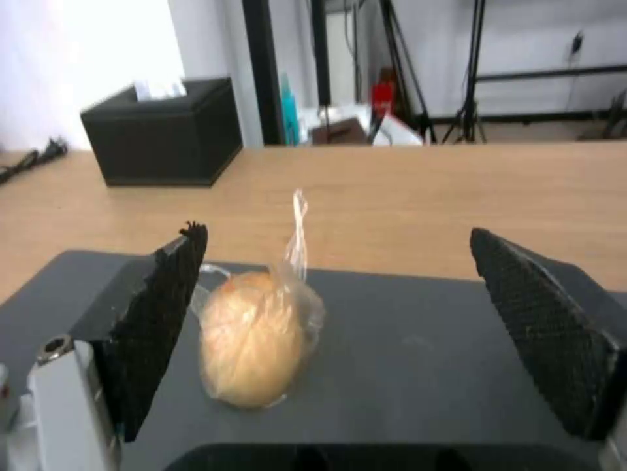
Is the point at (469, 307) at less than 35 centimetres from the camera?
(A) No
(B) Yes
B
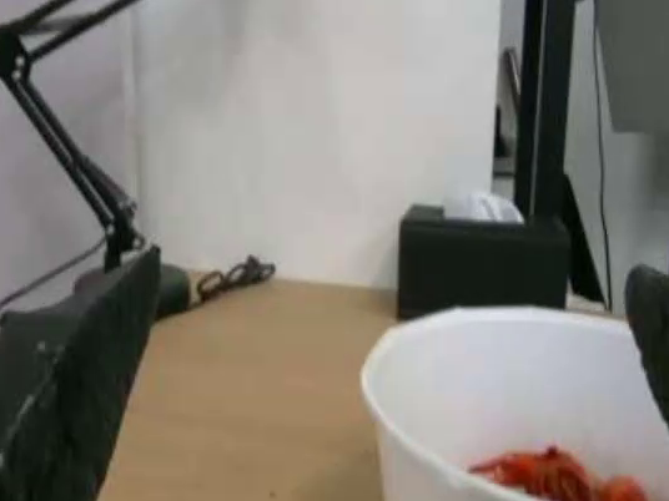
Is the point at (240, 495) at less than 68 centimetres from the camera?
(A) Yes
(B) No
A
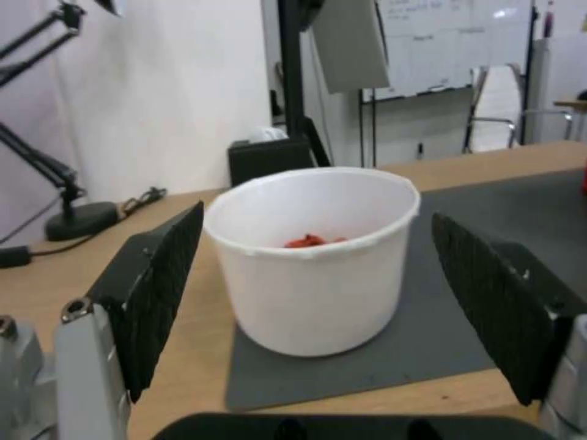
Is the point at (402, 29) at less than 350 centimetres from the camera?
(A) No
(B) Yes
B
